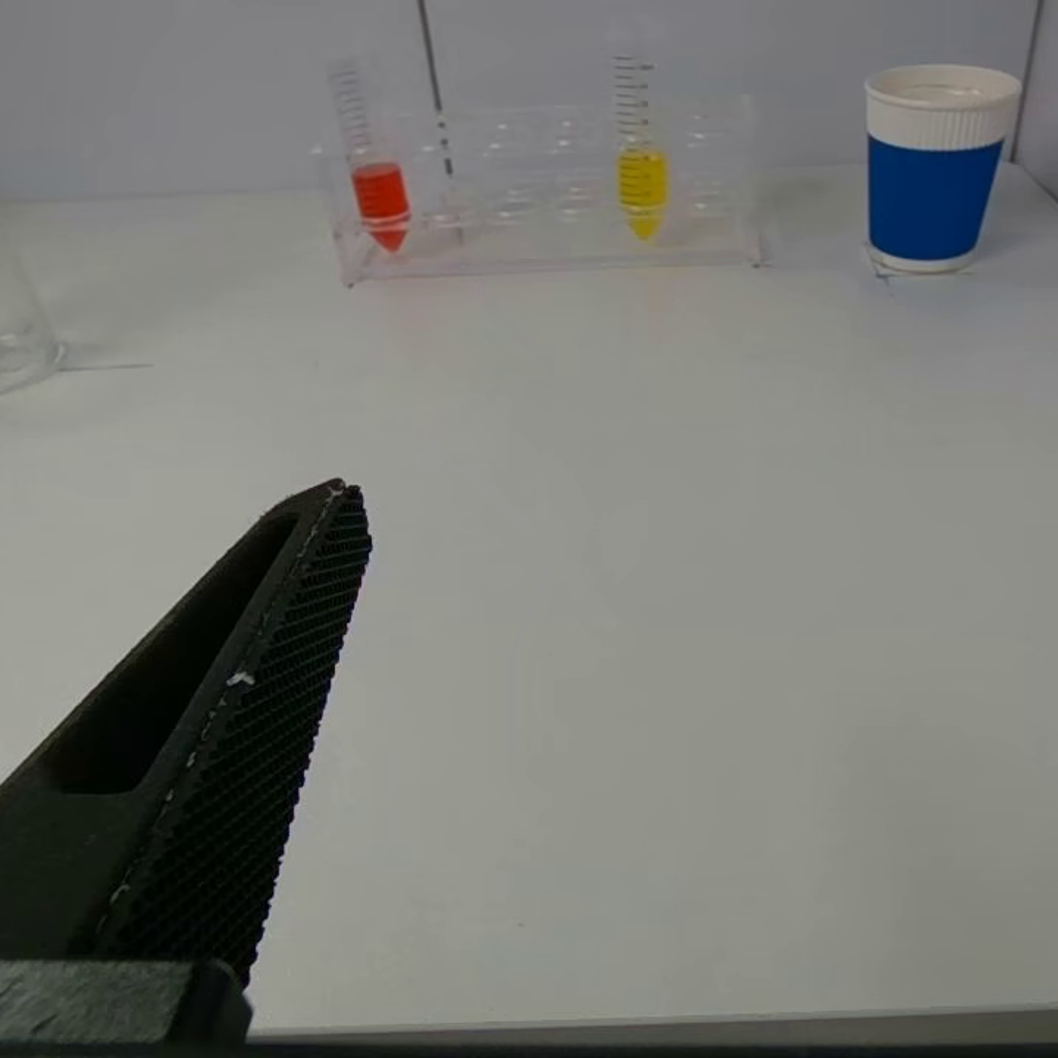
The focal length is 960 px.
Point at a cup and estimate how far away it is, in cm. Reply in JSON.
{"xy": [938, 108], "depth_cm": 45.8}
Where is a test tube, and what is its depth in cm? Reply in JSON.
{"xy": [376, 174], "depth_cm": 52.0}
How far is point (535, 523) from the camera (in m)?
0.357
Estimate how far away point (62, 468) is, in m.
0.400
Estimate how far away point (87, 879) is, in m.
0.069
